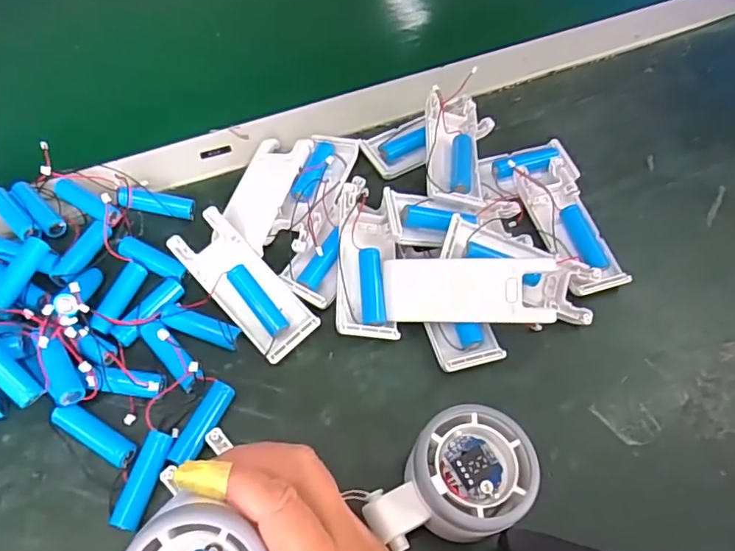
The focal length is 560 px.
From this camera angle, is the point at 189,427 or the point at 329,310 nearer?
the point at 189,427

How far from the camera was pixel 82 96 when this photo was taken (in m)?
0.600

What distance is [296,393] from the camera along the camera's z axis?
33.1 cm

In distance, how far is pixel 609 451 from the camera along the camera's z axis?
12.86 inches

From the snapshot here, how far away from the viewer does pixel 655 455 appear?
0.328 m

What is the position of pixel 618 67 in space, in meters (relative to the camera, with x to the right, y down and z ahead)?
(0.220, -0.183, 0.506)

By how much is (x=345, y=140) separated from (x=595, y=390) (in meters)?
0.244

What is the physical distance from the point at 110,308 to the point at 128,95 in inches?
15.31

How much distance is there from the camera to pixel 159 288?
34.7cm

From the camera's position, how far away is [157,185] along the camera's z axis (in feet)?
1.310

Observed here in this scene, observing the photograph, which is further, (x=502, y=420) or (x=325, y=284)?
(x=325, y=284)

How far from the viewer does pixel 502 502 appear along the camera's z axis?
26.2cm

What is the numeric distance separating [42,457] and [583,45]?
0.529m

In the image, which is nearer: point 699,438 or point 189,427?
point 189,427

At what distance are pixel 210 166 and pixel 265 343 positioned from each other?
15.5 centimetres

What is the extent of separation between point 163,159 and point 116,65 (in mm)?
283

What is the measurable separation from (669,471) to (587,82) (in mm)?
328

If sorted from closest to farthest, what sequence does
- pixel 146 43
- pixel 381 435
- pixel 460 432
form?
pixel 460 432, pixel 381 435, pixel 146 43

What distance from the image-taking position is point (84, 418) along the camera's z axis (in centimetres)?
30.5

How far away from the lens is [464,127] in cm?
43.0

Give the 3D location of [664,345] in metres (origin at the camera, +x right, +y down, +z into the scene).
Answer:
(0.188, 0.045, 0.363)

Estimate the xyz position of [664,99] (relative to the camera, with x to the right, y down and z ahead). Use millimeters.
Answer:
(252, -150, 492)

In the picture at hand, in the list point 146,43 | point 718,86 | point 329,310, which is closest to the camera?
point 329,310
